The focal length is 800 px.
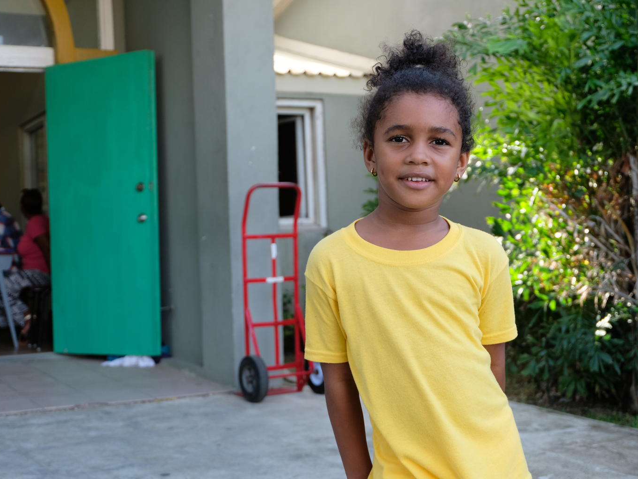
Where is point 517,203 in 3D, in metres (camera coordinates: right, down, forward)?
(1.26, -0.23, 5.08)

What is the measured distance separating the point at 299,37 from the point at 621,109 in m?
7.07

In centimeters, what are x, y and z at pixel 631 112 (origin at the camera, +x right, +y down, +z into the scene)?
(173, -70, 445)

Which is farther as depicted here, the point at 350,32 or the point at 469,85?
the point at 350,32

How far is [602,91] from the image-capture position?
3.98 m

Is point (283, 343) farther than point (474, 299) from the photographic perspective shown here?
Yes

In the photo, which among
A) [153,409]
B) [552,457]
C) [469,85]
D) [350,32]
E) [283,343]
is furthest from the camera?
[350,32]

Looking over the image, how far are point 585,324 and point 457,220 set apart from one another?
3691 millimetres

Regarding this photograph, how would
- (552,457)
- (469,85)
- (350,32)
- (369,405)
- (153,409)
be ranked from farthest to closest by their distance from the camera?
(350,32)
(153,409)
(552,457)
(469,85)
(369,405)

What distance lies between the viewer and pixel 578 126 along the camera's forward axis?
183 inches

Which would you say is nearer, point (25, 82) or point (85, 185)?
point (85, 185)

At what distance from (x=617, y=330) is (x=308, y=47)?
6144mm

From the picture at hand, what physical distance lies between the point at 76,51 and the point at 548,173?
13.4 feet

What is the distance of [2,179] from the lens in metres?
12.2

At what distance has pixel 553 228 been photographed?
4.86 metres

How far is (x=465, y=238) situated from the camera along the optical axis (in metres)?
1.52

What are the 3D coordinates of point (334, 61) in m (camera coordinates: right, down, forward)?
(0.19, -2.09, 9.39)

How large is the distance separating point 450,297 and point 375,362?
0.59 feet

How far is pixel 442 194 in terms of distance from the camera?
1587 mm

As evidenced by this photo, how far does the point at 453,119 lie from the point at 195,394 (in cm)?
412

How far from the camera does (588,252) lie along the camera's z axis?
4.74 m

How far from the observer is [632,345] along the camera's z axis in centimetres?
456

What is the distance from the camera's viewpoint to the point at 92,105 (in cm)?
642
